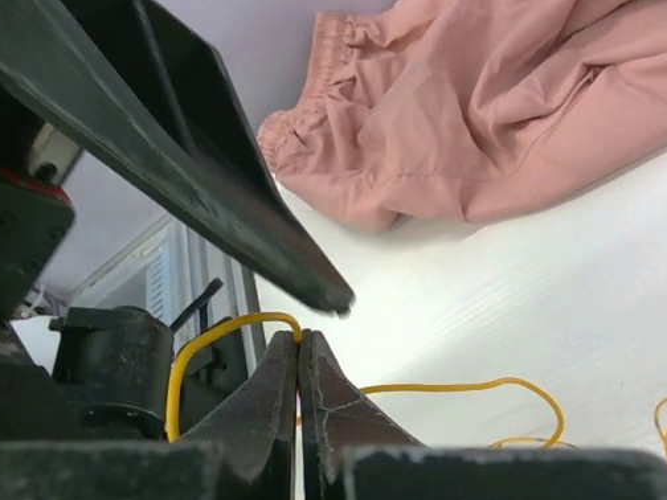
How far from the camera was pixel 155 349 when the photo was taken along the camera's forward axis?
0.358 meters

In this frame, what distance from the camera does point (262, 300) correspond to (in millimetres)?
494

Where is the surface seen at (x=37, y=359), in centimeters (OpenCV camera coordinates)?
(-17.7, 6.5, 32.9)

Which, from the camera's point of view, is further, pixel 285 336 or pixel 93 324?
pixel 93 324

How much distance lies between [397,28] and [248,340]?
31.2 cm

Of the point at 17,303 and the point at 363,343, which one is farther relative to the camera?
the point at 363,343

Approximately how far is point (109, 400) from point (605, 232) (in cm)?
30.6

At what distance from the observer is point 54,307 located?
2.281 ft

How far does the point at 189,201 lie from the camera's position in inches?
3.70

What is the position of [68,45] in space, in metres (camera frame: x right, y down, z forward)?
(-0.041, -0.032, 0.087)

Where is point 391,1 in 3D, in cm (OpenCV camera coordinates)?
(5.5, -23.8, 56.2)

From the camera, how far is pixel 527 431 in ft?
1.019

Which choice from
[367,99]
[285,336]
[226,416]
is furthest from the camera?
[367,99]

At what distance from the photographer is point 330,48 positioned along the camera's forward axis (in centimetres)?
53.7

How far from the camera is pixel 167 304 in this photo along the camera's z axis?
0.572 m

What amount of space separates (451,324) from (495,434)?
0.077 m

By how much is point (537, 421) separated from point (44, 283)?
618 mm

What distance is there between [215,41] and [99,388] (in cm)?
35.9

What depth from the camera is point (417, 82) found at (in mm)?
395

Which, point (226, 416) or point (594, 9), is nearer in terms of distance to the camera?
point (226, 416)

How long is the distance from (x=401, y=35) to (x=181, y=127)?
0.463 metres

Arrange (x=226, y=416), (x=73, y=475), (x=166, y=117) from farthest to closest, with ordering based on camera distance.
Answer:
(x=166, y=117), (x=226, y=416), (x=73, y=475)

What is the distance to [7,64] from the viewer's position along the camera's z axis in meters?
0.087
